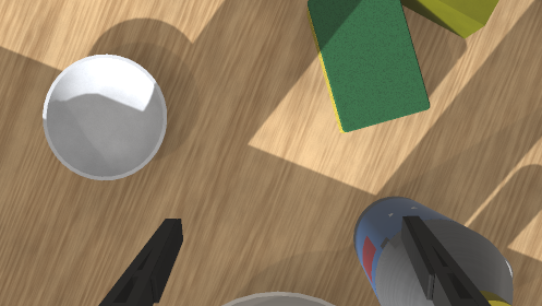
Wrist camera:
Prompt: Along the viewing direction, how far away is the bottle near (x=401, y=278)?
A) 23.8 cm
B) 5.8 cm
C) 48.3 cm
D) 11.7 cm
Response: A)

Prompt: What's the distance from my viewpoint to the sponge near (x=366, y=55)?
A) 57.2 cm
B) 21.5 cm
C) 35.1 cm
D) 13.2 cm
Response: C)

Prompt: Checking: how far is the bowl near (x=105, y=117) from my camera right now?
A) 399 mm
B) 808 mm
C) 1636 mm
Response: A)

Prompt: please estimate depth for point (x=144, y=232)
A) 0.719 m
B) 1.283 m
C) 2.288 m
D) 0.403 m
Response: D)

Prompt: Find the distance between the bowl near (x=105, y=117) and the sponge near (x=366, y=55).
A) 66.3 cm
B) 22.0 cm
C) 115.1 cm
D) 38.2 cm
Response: B)

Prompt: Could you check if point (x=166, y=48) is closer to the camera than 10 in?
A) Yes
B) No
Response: B)

